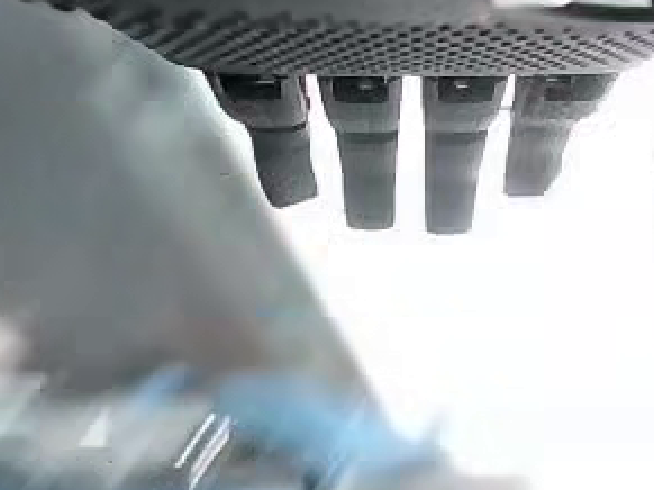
depth order the spot at pixel <264, 57> vs the spot at pixel <306, 126> - farther = spot at pixel <306, 126>
camera-to-spot at pixel <288, 151> distance (millimetres) = 155
the spot at pixel <634, 50> distance from viewpoint (millimetres) = 72
farther from viewpoint the spot at pixel <304, 178> vs the spot at pixel <439, 48> = spot at pixel <304, 178>
distance the spot at pixel <439, 48> to the spot at pixel <306, 126> (millimetres) = 81
3D dist the spot at pixel <304, 178> to the spot at pixel <634, 50> (millimetres) = 104
the spot at pixel <250, 41> camera distance (millimetres) = 78
